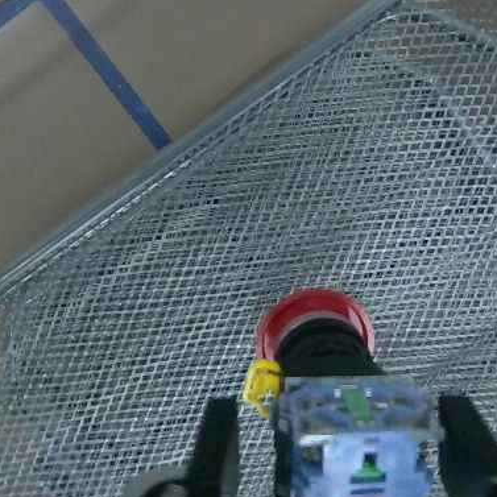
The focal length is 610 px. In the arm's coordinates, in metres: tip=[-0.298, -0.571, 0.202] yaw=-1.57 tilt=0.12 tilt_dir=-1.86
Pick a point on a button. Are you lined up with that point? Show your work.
Button: at (317, 323)
Spot straight below the gripper: (339, 434)
Error right in the image ≈ 0.009 m (measured in the arm's xy plane; from this camera angle, the point appears left of the landing spot)
Error up in the image ≈ 0.000 m
Image right, in the arm's axes = (cos(yaw), sin(yaw)) = (cos(-1.57), sin(-1.57)) = (0.001, -1.000)
Image up, in the arm's axes = (-sin(yaw), cos(yaw)) = (1.000, 0.001)
Move = error right × image right + error up × image up = 0.009 × (0.001, -1.000) + 0.000 × (1.000, 0.001) = (0.000, -0.009) m
New position = tip + move = (-0.298, -0.571) + (0.000, -0.009) = (-0.298, -0.580) m
Length of the move = √(0.000² + (-0.009)²) = 0.009 m
Lined up (within 0.02 m)? 0.009 < 0.02, so yes
